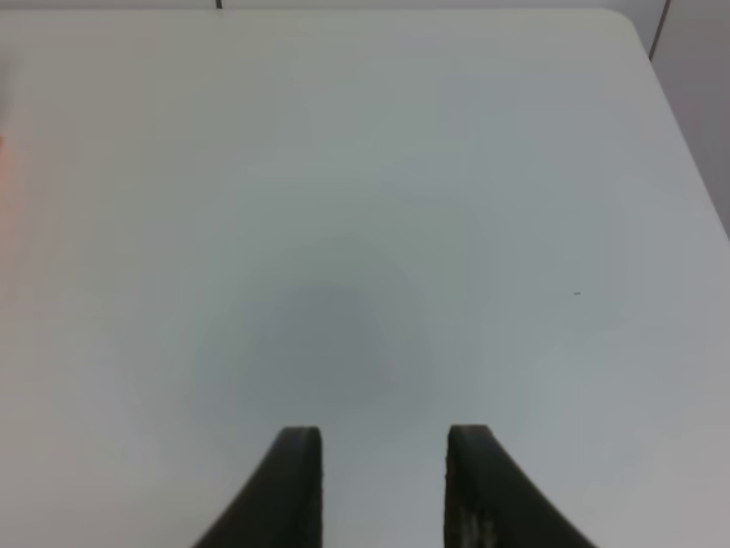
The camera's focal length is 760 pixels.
Identify the one closer to the camera: point (x=649, y=429) or point (x=563, y=278). Point (x=649, y=429).
From the viewpoint of this shot, is point (x=169, y=353) under 0.24 m away? Return a boolean. False
Find which of point (x=85, y=74) and point (x=333, y=402) lies farther from the camera. Point (x=85, y=74).
What's the range from the camera to point (x=237, y=454) in metres? A rough figure will do. 0.39 m.
How far into the scene is point (x=431, y=404), counting from the camera in metres? A rough figure will do. 0.41 m.
